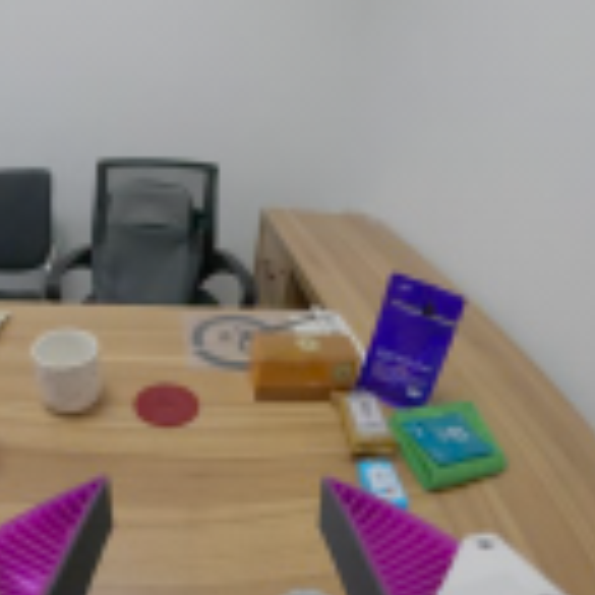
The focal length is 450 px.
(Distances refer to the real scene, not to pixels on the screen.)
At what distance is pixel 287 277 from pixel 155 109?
95.9 cm

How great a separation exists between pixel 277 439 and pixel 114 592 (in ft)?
0.961

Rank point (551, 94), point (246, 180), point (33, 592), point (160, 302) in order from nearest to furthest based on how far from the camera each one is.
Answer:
point (33, 592) < point (551, 94) < point (160, 302) < point (246, 180)

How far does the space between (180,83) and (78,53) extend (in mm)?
442

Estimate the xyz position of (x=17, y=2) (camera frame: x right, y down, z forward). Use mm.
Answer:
(-1043, -1230, 1215)

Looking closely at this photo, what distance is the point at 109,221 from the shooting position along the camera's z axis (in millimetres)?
1265

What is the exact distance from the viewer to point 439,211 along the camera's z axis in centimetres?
132.6

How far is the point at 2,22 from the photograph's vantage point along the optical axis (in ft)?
4.038

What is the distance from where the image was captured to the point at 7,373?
0.556 meters

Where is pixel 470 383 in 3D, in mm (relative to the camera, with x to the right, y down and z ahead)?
(323, 152, 765)

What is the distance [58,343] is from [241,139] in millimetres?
1445

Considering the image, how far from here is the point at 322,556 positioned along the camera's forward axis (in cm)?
41.0

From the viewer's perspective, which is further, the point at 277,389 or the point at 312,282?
the point at 312,282

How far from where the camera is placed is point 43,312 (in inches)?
28.65

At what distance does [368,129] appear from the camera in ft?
5.802

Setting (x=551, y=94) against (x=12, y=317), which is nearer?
(x=12, y=317)

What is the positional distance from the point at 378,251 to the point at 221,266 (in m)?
0.519

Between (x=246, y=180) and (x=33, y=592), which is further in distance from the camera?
(x=246, y=180)

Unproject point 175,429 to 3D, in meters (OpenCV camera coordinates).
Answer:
(-0.155, 0.172, 0.544)

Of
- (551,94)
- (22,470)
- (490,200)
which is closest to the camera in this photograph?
(22,470)

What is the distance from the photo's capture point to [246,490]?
0.476 meters

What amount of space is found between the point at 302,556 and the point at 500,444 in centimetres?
38.4

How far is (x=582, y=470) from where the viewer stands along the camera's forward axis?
0.582 meters
